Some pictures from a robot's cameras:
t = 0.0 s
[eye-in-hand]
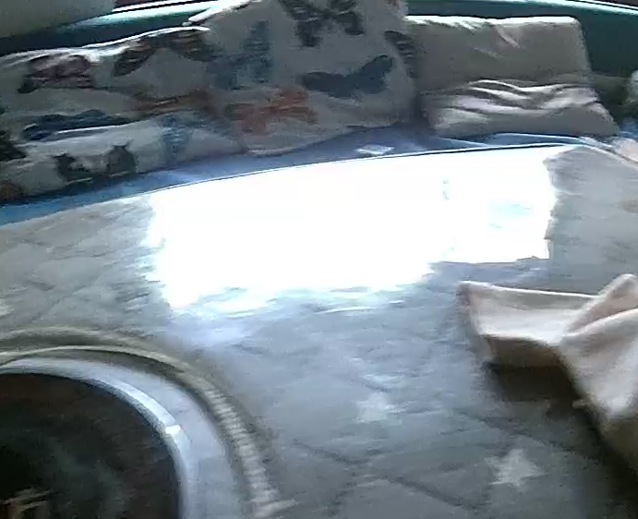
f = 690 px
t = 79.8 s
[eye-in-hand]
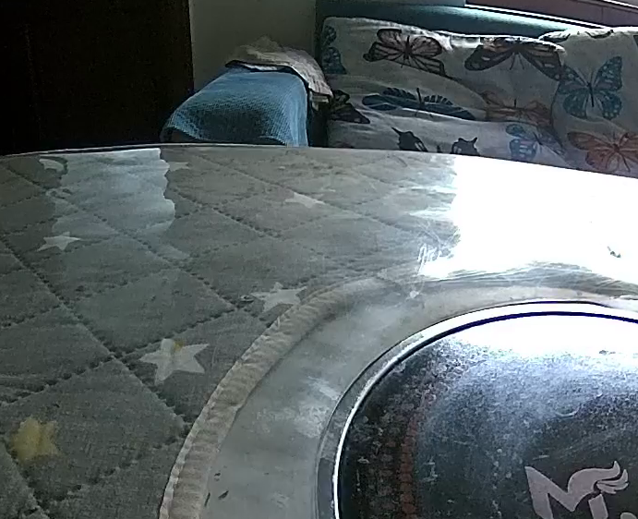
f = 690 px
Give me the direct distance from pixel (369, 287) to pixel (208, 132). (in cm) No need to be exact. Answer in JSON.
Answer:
{"answer_cm": 98}
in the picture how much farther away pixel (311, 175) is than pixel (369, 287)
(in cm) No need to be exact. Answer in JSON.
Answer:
{"answer_cm": 15}
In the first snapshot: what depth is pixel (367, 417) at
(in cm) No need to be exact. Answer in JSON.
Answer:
{"answer_cm": 29}
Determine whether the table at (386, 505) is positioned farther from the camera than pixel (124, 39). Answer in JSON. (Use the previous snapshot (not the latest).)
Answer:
{"answer": false}
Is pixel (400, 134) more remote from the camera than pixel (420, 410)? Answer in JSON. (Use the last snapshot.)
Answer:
{"answer": true}
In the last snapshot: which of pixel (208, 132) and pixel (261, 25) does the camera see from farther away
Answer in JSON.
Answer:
{"answer": "pixel (261, 25)"}
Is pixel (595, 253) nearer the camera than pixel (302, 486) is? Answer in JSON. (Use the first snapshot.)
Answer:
{"answer": false}
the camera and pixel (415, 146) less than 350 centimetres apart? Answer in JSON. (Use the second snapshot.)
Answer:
{"answer": true}
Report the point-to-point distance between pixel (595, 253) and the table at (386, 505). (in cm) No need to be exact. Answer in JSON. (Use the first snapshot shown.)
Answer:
{"answer_cm": 27}
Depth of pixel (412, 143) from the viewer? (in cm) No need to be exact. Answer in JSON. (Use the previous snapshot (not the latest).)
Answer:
{"answer_cm": 172}
